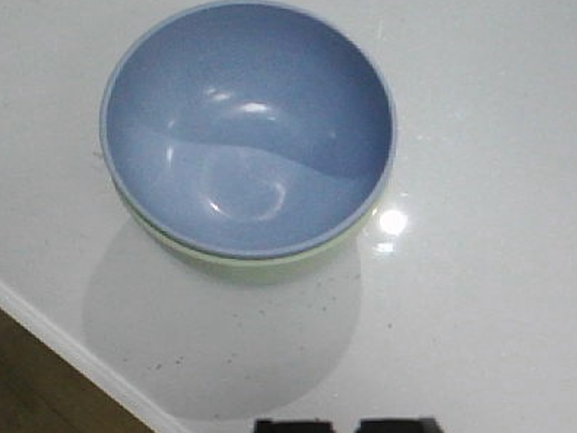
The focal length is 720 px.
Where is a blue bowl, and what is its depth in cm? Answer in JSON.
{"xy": [247, 117], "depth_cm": 39.0}
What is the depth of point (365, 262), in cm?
38.5
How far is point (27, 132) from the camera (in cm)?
40.9
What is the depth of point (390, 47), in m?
0.46
